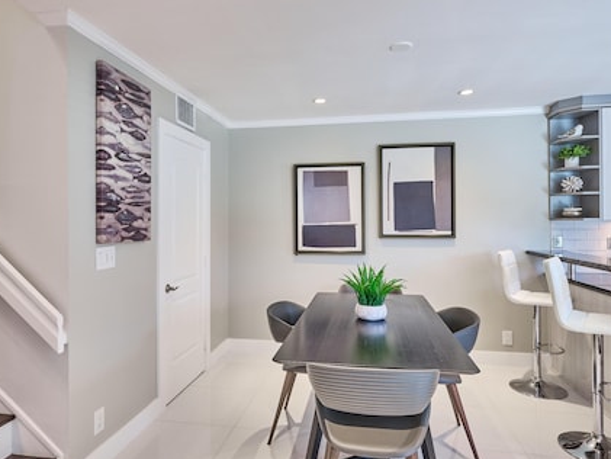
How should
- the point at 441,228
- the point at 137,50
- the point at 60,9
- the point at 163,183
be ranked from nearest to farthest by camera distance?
the point at 60,9 → the point at 137,50 → the point at 163,183 → the point at 441,228

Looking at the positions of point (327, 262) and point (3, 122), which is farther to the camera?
point (327, 262)

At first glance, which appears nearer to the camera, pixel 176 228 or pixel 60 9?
pixel 60 9

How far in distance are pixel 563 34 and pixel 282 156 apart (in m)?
2.61

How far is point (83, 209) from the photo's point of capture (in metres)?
2.19

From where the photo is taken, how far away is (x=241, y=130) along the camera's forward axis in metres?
4.46

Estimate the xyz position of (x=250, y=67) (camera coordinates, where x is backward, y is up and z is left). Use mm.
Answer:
(-2889, 1132, 392)

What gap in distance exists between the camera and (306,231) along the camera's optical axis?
14.3 ft

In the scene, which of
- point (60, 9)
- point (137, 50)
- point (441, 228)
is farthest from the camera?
point (441, 228)

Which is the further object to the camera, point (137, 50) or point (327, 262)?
point (327, 262)

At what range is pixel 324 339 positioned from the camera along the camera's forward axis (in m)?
2.20

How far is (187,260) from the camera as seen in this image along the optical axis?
3.50 metres

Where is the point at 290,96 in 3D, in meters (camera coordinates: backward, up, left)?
(-3.58, 1.14, 0.13)

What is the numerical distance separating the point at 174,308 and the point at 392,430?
200cm

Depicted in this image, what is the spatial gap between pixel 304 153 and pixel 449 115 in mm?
1468

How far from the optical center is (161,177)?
302cm

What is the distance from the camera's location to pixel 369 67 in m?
2.94

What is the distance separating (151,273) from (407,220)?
8.24 feet

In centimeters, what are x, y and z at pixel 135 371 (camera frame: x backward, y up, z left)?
(-273, -93, 113)

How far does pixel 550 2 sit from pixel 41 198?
272 cm

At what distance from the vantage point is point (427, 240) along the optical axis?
14.0ft

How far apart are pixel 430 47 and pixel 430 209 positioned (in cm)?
190

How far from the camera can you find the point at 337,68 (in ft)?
9.69
